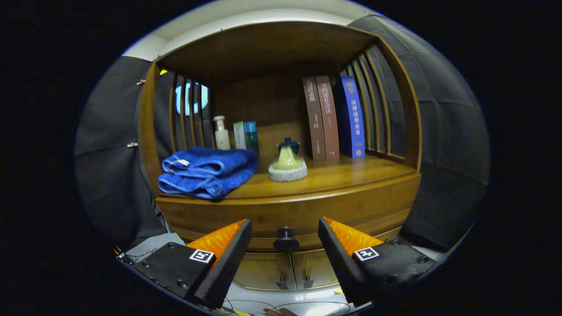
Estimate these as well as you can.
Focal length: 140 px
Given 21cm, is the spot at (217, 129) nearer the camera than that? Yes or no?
No
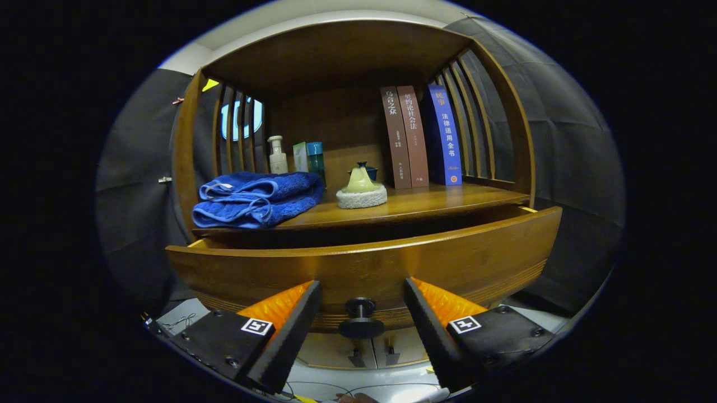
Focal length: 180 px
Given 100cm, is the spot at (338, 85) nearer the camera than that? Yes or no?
Yes
